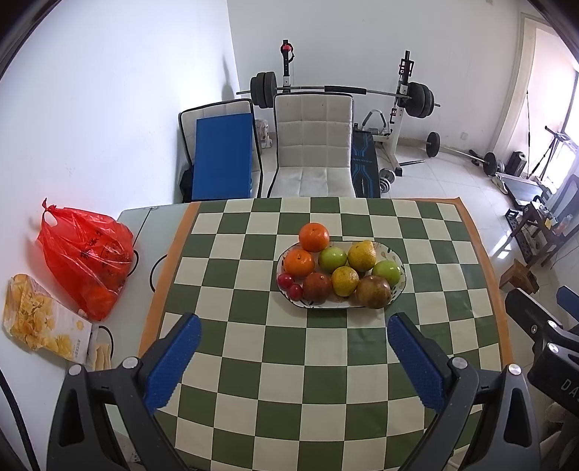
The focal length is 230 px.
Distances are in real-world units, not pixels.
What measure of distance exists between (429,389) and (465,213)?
730 millimetres

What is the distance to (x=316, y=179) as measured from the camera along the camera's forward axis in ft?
3.776

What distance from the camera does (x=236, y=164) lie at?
3.346ft

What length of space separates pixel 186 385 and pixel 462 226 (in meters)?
0.814

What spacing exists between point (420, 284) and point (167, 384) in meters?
0.514

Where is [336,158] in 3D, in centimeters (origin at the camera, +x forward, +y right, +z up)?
(116.4, 25.1, 41.6)

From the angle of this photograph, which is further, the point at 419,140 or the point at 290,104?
the point at 419,140

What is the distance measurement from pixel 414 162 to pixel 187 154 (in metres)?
1.985

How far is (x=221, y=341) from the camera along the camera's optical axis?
401mm

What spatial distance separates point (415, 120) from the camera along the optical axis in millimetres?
1922

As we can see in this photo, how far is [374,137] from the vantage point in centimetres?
200.3

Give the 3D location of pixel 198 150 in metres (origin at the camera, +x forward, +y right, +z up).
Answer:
(1.011, -0.450, 0.425)

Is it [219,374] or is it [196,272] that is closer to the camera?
[219,374]

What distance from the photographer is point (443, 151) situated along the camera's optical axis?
2.114 metres

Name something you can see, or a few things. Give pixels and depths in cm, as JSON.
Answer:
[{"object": "rim orange", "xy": [313, 236], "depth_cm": 45.4}, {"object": "crowded plate", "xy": [397, 285], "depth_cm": 43.0}]

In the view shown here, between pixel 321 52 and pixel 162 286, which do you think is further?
pixel 321 52

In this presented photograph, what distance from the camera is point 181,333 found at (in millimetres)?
88

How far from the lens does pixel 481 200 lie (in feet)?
5.316
